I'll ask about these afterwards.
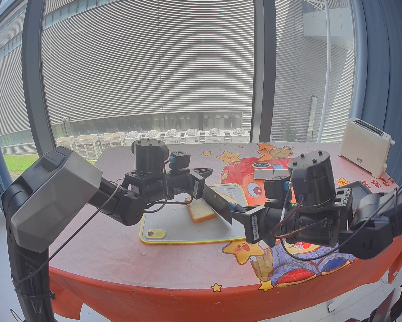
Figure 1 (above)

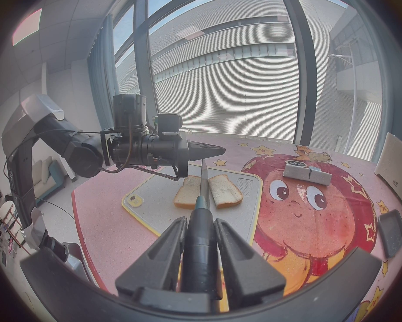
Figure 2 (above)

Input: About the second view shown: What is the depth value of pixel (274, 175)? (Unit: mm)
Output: around 233 millimeters
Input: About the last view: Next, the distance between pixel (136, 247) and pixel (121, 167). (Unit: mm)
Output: around 131 millimeters
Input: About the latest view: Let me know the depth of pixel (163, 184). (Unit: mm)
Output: around 246 millimeters
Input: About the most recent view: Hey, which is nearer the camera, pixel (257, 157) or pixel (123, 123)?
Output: pixel (123, 123)
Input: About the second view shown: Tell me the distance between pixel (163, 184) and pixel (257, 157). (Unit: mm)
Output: around 271 millimeters
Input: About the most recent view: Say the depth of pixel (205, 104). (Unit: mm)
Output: around 904 millimeters
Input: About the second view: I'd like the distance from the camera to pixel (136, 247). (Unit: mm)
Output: around 125 millimeters
